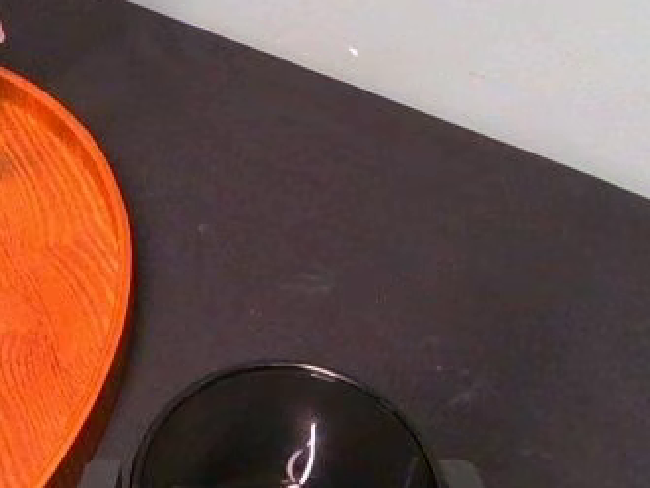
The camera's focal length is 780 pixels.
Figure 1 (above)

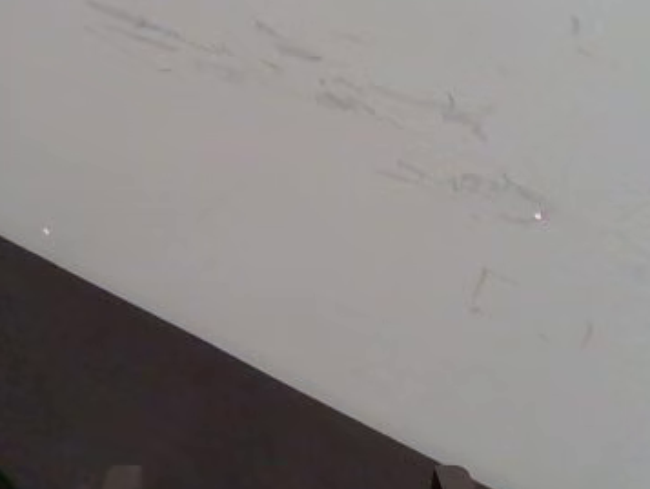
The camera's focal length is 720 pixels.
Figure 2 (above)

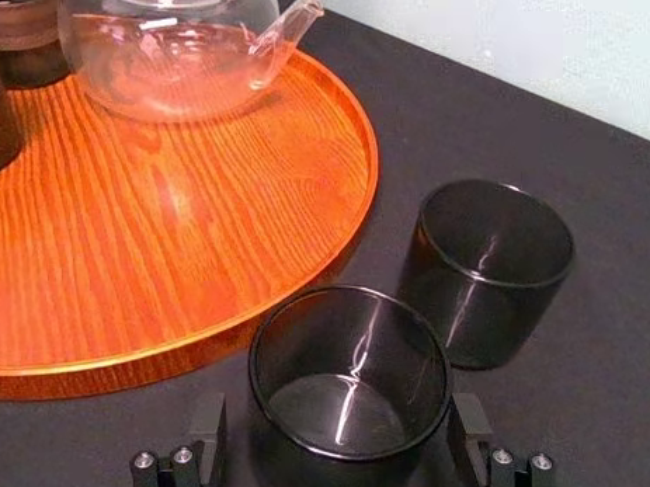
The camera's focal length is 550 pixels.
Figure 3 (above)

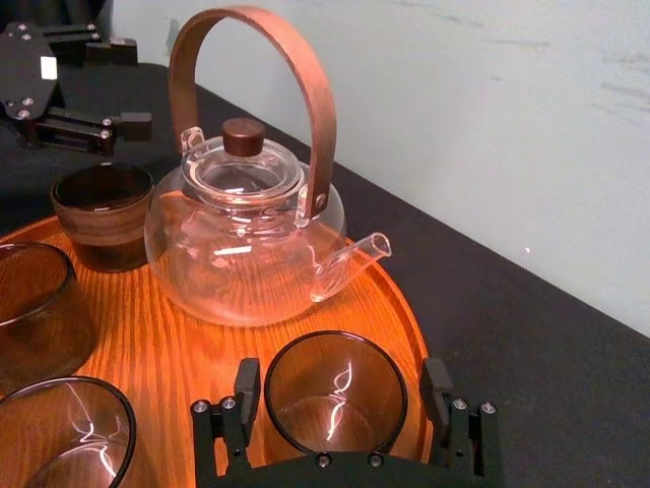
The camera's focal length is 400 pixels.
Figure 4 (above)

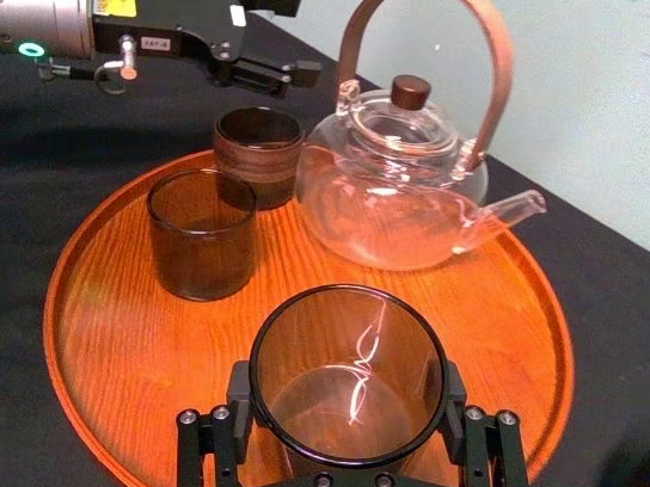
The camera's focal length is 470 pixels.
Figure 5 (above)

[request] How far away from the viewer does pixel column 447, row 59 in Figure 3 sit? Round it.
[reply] 47 cm
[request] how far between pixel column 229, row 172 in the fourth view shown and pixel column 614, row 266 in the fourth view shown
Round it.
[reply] 31 cm
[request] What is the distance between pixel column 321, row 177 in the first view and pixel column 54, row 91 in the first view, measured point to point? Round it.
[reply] 14 cm
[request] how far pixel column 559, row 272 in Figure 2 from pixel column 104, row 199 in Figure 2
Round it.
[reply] 27 cm
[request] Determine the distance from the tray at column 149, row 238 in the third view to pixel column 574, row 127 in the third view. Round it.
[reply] 31 cm
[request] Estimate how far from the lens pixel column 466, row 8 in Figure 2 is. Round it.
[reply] 36 cm
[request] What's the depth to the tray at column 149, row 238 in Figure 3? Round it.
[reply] 29 cm
